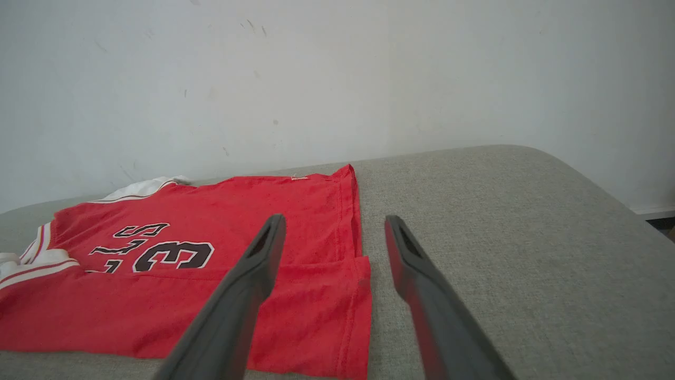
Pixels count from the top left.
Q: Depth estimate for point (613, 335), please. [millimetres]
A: Approximately 157 mm.
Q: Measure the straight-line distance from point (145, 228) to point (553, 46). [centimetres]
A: Looks like 68.4 cm.
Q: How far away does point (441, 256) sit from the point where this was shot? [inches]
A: Its depth is about 8.8 in.
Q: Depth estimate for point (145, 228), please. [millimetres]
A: 319 mm from the camera.
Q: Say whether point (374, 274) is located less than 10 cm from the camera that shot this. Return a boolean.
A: False
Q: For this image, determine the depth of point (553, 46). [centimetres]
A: The camera is 42.7 cm from point (553, 46).
